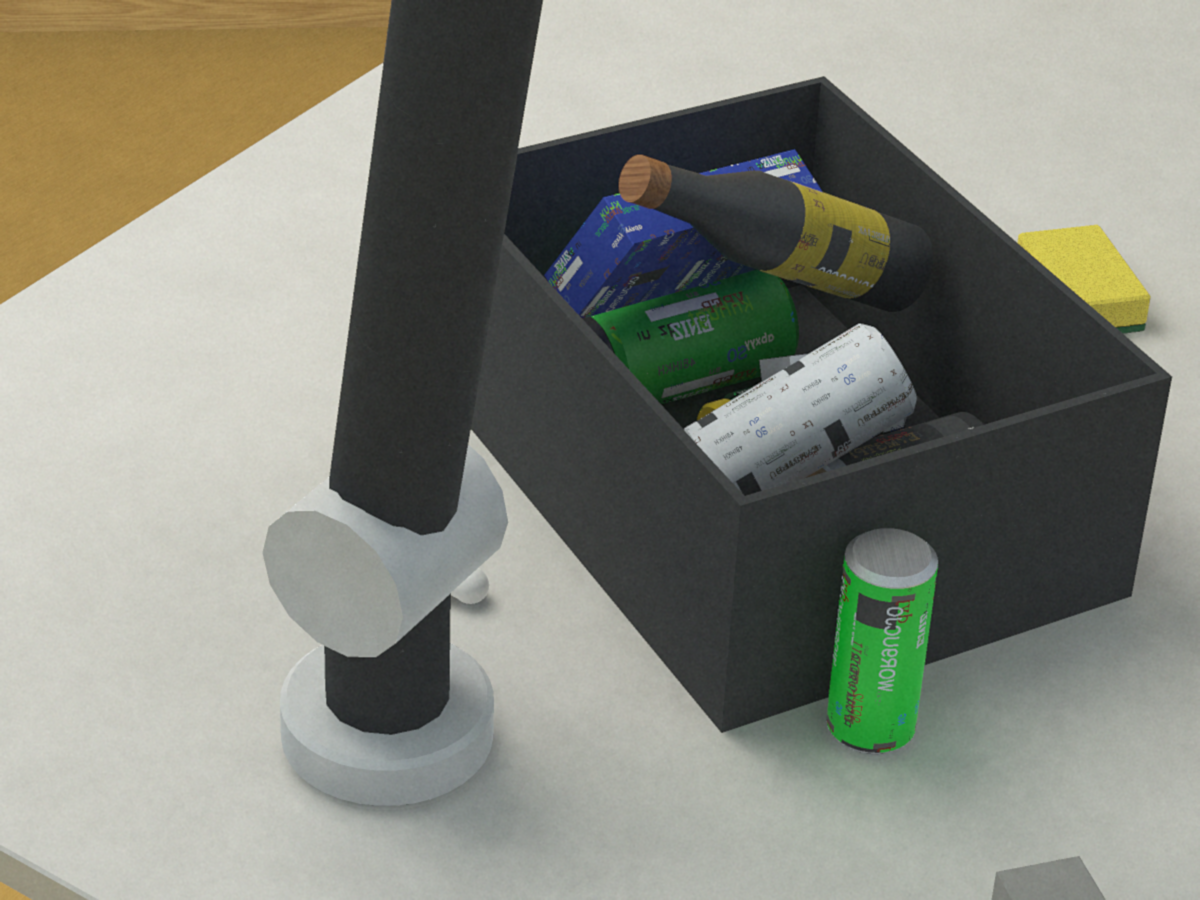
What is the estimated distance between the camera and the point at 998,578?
182.3cm

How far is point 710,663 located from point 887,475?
0.16 m

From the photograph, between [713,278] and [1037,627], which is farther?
[713,278]

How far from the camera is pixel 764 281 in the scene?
2.03 m

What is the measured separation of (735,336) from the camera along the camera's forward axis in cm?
201.2

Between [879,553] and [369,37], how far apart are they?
277.6 centimetres

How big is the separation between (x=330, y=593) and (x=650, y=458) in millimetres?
230

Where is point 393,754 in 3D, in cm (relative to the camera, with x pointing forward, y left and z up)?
(170.0, 11.7, -17.3)

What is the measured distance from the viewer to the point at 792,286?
2165mm

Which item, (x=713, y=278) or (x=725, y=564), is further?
(x=713, y=278)

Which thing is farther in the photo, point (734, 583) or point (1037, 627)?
point (1037, 627)

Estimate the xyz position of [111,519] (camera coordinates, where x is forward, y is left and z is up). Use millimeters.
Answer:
(1921, 313, -45)

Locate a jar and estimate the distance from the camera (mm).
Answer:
[808, 413], 1843 mm

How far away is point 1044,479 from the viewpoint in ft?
5.88

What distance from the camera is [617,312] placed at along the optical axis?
1.99m

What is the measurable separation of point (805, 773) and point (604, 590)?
0.20 metres

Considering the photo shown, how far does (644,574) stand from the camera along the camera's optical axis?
5.970 ft

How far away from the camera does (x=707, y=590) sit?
1.75 m
